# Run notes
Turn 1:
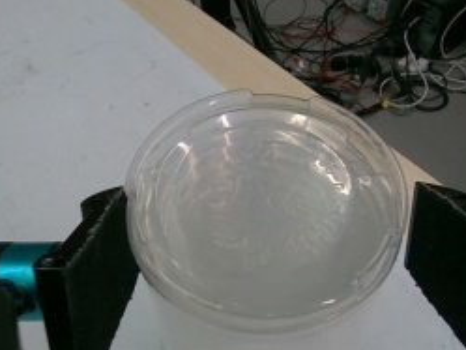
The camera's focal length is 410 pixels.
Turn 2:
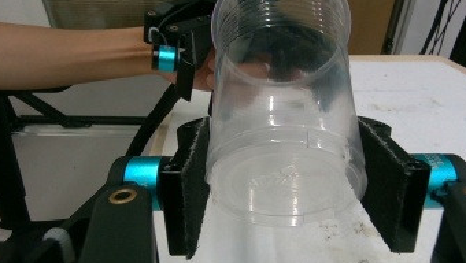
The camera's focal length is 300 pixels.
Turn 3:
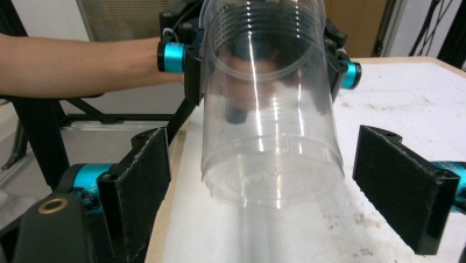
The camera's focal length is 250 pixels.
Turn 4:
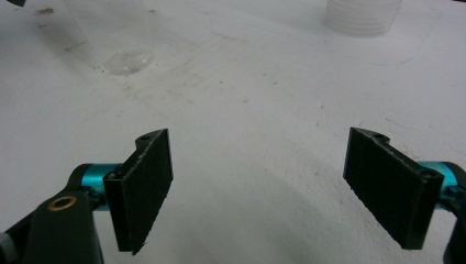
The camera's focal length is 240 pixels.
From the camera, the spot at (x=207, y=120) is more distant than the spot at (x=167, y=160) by 0.076 metres.
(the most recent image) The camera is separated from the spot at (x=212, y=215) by 0.122 metres.
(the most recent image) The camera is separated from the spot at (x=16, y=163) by 0.150 metres.
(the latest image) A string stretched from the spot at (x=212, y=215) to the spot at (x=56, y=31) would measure 0.305 metres.
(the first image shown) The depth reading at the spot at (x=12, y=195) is 0.303 metres.
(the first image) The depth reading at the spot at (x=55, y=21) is 0.445 metres.
